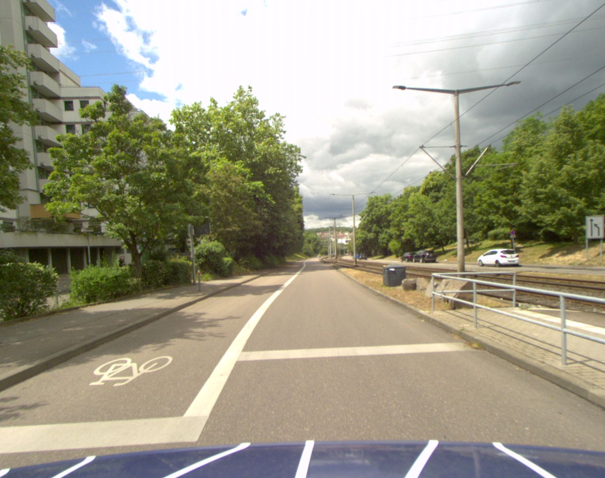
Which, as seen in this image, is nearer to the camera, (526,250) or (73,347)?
(73,347)

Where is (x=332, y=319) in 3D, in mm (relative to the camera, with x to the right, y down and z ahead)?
(756, 2057, 9222)

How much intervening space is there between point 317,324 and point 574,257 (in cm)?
2658

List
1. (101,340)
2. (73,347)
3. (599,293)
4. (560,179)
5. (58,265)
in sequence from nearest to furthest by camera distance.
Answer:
(73,347)
(101,340)
(599,293)
(560,179)
(58,265)

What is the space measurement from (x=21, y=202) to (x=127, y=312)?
4148mm

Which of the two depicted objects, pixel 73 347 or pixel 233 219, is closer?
pixel 73 347

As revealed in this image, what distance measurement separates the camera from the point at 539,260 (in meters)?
29.6

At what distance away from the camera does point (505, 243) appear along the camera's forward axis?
46682mm

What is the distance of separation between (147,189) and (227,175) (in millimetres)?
15901

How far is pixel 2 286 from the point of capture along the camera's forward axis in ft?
29.6

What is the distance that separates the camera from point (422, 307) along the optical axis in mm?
9601

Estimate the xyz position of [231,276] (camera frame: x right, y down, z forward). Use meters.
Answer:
(-5.39, 2.91, 27.80)

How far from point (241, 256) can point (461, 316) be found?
31199 millimetres

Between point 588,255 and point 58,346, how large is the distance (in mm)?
31226

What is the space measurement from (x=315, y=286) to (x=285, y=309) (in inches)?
318

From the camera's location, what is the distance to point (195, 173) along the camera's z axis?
17733 millimetres

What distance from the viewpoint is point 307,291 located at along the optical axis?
16.6 m

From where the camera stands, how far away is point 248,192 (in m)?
35.3

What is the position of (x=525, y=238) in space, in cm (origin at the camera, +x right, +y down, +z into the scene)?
(2748, 1, 4442)

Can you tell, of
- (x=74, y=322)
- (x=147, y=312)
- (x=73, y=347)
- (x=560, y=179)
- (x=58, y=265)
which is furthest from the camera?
(x=58, y=265)

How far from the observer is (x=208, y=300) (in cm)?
1428

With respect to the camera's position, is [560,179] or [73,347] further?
[560,179]

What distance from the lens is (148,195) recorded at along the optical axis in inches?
592
